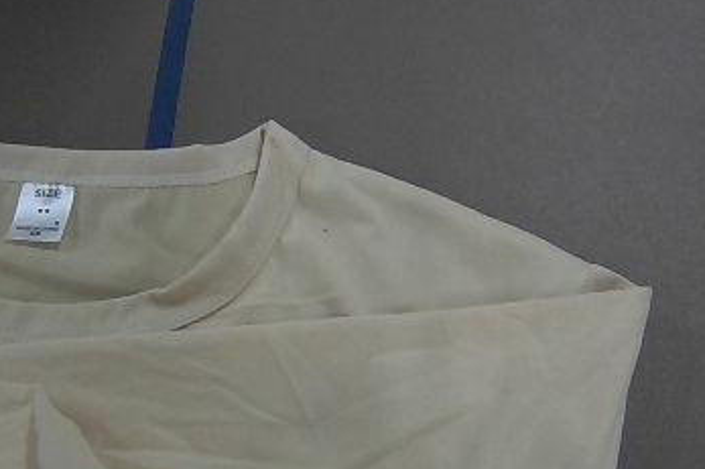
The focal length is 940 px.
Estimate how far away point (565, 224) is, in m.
0.352
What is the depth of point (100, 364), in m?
0.328
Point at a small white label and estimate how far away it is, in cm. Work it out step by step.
Position in the image: (41, 212)
Opposite edges: (33, 240), (48, 183)
Span in pixels = √((48 - 33)² + (240 - 183)²) = 59 px
Actual span ≈ 2.3 cm
Distance = focal length × actual span / span in pixels = 940 × 2.3 / 59 = 36.6 cm
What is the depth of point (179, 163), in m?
0.361
